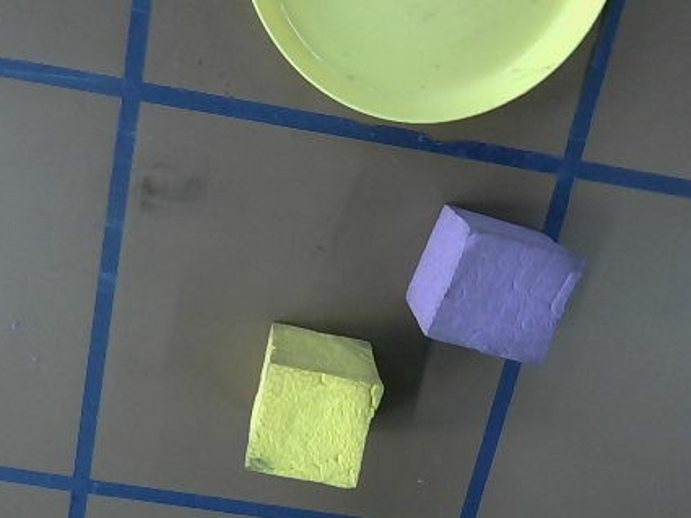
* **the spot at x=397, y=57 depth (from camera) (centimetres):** 39
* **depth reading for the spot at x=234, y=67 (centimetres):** 39
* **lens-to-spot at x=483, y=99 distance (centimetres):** 39
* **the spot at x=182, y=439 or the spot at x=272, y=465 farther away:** spot at x=182, y=439
